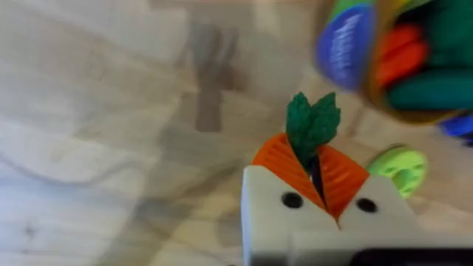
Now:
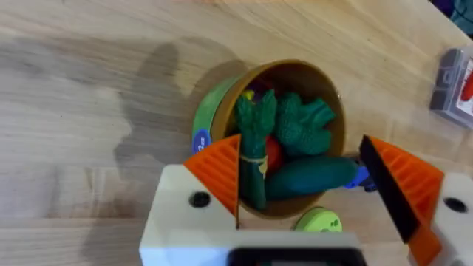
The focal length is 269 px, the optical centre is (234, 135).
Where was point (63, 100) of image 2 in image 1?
out of view
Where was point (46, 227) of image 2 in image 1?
[172, 75]
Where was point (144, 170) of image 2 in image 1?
[264, 47]
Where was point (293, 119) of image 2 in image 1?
[456, 19]
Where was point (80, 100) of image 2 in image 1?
out of view
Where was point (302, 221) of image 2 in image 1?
[389, 153]
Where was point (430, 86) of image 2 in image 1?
out of view
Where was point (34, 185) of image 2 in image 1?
[171, 30]
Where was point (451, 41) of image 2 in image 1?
out of view
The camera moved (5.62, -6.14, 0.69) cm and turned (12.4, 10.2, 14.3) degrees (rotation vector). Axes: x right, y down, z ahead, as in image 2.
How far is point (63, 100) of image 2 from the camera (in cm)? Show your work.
Match in image 1: out of view, so can't triangulate
Depth by eye ≈ 22.8 cm
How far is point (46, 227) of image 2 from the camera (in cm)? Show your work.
Match in image 1: (172, 75)
Lens distortion: small
Without the rotation = (172, 75) rotated by (-12.4, -10.2, -14.3) degrees = (114, 156)
Disparity in y = 156 − 227 = -71 px
Pixels from centre = 156 − 135 = 21 px
Depth = (focal length × move down − pixels from centre × move ahead) / disparity = (269 × (-6.14) − 21 × 0.69) / (-71) = (-1651.66 − 14.49) / (-71) = -1666.15 / (-71) = 23.5 cm
